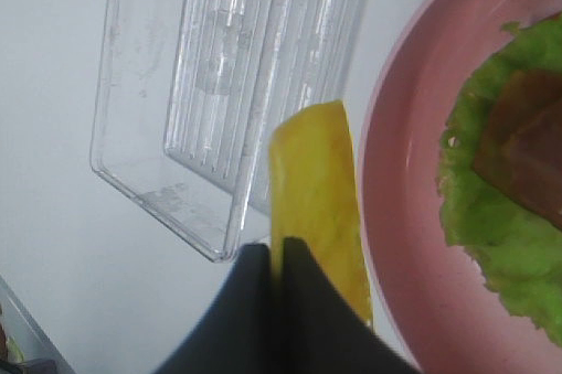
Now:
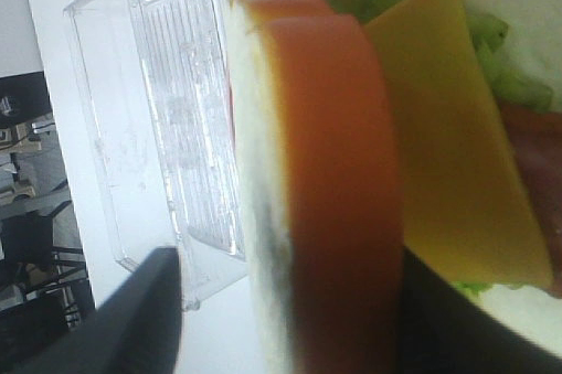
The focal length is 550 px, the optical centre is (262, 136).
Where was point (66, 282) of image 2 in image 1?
out of view
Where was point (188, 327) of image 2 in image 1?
[135, 251]
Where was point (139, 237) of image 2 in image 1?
[122, 149]
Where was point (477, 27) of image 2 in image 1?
out of view
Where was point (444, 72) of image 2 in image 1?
out of view
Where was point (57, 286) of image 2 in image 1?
out of view
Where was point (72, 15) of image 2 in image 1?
out of view
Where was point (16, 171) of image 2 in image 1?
out of view
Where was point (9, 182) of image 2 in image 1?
out of view
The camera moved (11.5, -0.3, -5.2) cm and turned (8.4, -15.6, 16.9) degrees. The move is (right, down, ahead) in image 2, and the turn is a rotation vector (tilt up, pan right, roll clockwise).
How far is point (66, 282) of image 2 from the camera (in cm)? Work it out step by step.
Same point in image 1: out of view, so can't triangulate
Depth ≈ 232.5 cm
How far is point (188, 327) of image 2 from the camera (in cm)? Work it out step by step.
Same point in image 1: (135, 251)
Lens distortion: small
Corrected for the turn = (135, 251) rotated by (-8.4, 15.6, -16.9) degrees = (335, 346)
Parallax in x = 335 - 188 = 147 px
Pixels from centre = 335 - 262 = 73 px
Depth = (focal length · move right - pixels from centre · move ahead) / parallax = (550 · 11.5 - 73 · (-5.2)) / 147 = (6325 - (-379.6)) / 147 = 6704.6 / 147 = 45.6 cm
